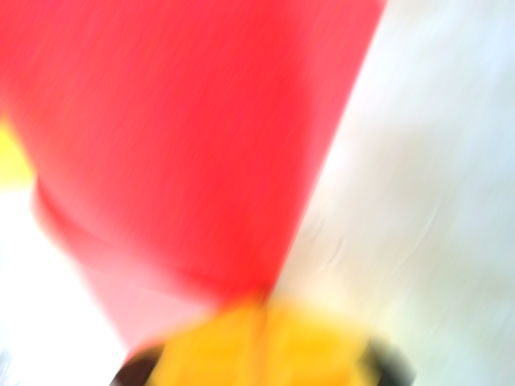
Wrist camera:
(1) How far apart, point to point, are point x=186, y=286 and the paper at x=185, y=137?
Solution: 5.0 cm
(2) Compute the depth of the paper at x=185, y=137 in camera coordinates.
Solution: 8.7 cm
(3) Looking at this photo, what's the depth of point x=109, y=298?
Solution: 13.4 cm
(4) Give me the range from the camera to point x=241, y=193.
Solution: 8.4 cm
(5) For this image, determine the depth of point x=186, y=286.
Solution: 10.5 cm
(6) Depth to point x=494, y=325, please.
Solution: 6.4 cm
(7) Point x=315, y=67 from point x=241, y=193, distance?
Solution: 3.6 cm
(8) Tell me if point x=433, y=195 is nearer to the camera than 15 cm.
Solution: yes
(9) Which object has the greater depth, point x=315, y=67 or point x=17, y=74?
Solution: point x=17, y=74
